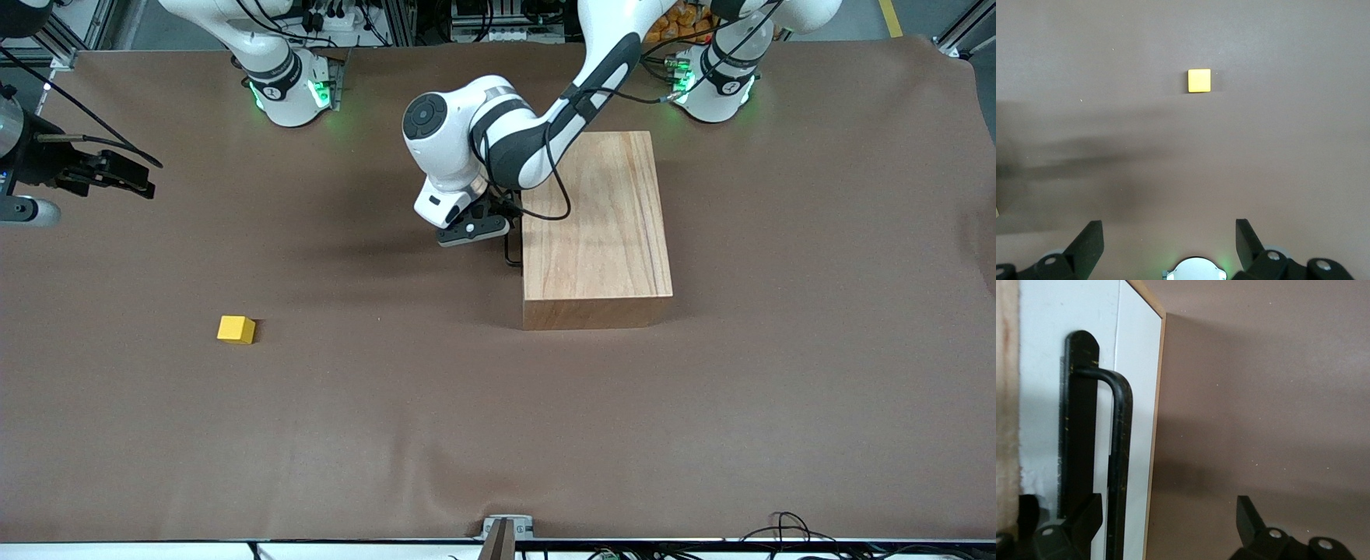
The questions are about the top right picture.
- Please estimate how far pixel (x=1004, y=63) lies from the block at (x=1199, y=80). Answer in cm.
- 47.1 centimetres
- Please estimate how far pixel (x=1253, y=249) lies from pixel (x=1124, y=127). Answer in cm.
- 51.7 centimetres
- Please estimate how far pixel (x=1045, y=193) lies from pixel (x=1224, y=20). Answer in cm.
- 66.2 centimetres
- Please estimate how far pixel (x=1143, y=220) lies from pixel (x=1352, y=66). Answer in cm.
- 68.0 centimetres
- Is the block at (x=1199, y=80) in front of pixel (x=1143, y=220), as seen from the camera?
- Yes
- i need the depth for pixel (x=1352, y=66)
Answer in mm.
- 540 millimetres
